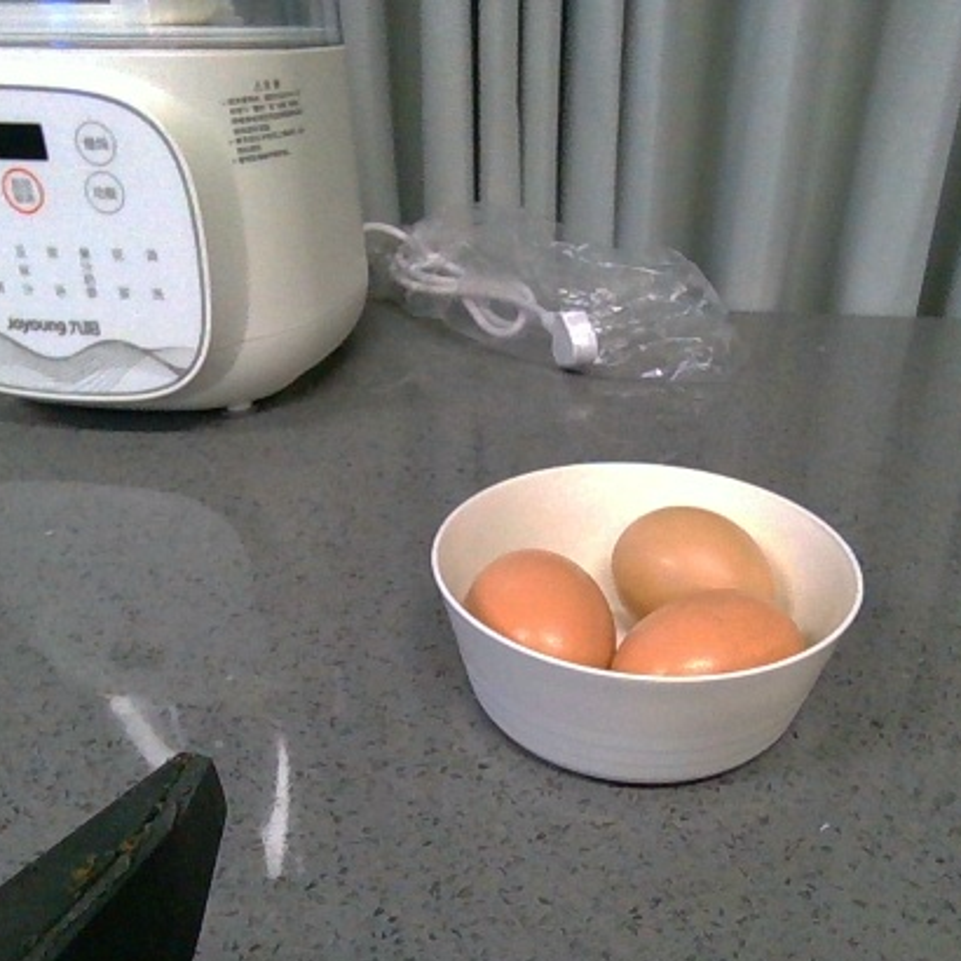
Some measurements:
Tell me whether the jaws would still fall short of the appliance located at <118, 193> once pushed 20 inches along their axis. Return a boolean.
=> false
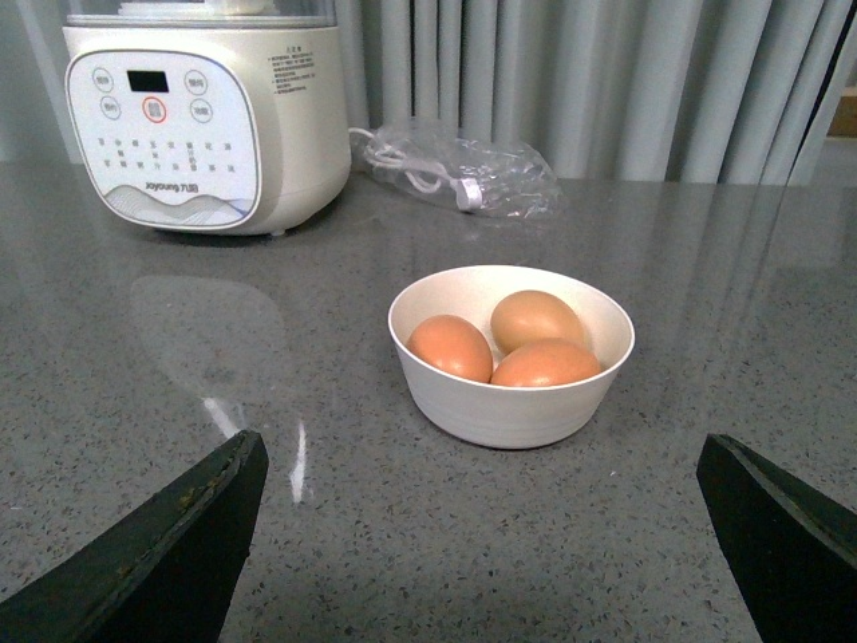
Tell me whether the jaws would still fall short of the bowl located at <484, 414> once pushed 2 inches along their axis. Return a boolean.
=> true
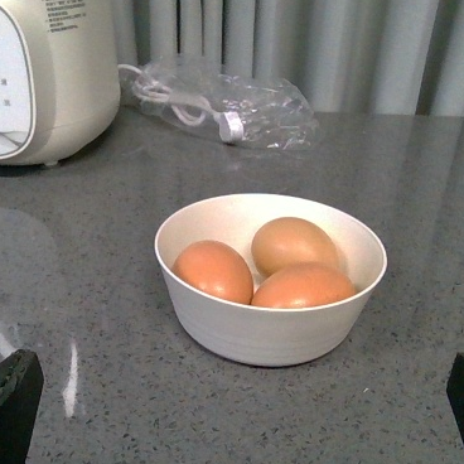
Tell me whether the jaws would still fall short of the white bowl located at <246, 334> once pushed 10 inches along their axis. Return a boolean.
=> false
